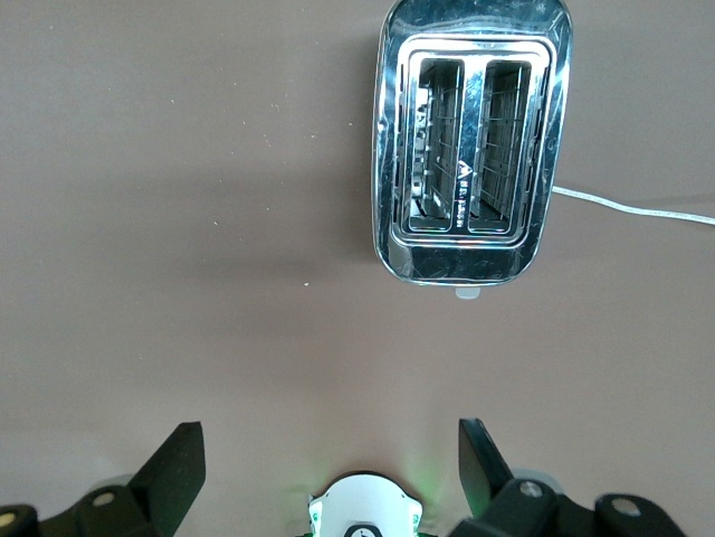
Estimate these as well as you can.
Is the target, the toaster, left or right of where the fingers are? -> Right.
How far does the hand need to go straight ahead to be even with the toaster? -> 210 mm.
